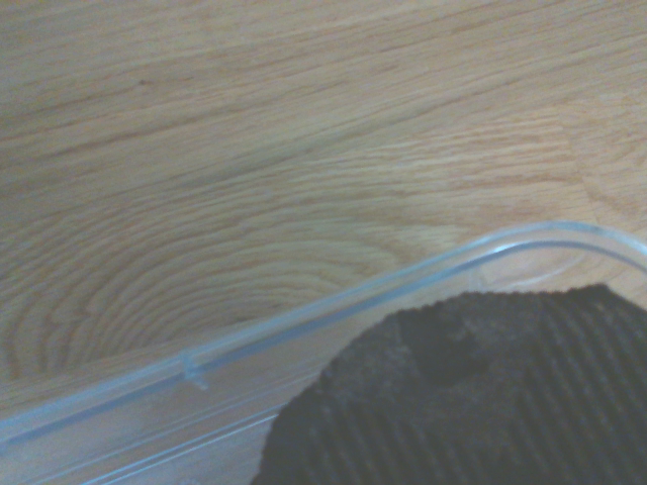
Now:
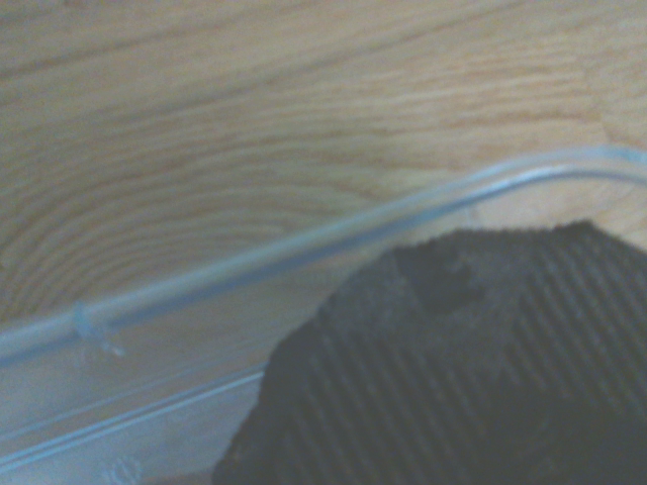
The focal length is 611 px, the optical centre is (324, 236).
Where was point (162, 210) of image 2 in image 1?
[220, 261]
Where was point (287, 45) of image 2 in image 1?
[321, 121]
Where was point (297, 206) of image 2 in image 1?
[331, 256]
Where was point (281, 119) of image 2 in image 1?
[316, 183]
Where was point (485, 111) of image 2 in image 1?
[486, 175]
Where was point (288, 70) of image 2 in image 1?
[322, 141]
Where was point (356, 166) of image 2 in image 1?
[379, 222]
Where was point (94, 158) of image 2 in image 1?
[165, 218]
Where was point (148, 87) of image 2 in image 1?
[207, 158]
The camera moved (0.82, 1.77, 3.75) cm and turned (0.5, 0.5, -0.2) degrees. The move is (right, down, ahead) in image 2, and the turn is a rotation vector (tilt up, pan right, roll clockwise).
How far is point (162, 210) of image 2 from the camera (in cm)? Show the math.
In image 1: (220, 261)
Lens distortion: small
With the camera's turn undone = (220, 261) rotated by (-0.5, -0.5, 0.2) degrees = (214, 266)
Shift in y = 266 − 210 = 56 px
Pixels from centre = 266 − 236 = 30 px
Depth = (focal length × move down − pixels from centre × move ahead) / shift = (611 × 1.77 − 30 × 3.75) / 56 = (1081.47 − 112.5) / 56 = 968.97 / 56 = 17.3 cm
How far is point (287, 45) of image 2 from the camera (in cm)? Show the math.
In image 1: (321, 121)
Lens distortion: small
With the camera's turn undone = (321, 121) rotated by (-0.5, -0.5, 0.2) degrees = (316, 126)
Shift in y = 126 − 45 = 81 px
Pixels from centre = 126 − 236 = -110 px
Depth = (focal length × move down − pixels from centre × move ahead) / shift = (611 × 1.77 − (-110) × 3.75) / 81 = (1081.47 − (-412.5)) / 81 = 1493.97 / 81 = 18.4 cm
